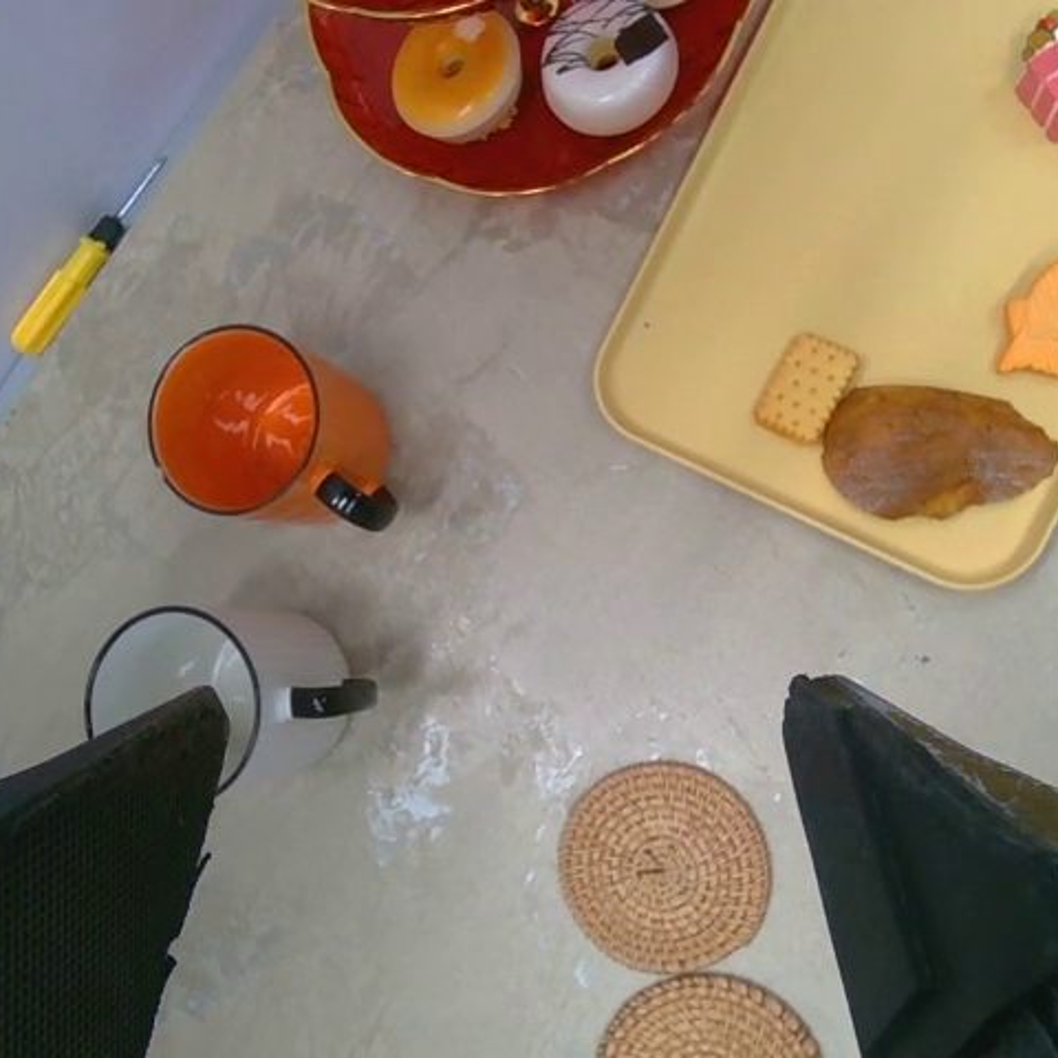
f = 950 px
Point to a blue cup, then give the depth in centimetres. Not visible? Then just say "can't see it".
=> can't see it
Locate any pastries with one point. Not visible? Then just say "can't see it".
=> x=926, y=448
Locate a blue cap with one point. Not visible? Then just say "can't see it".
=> can't see it
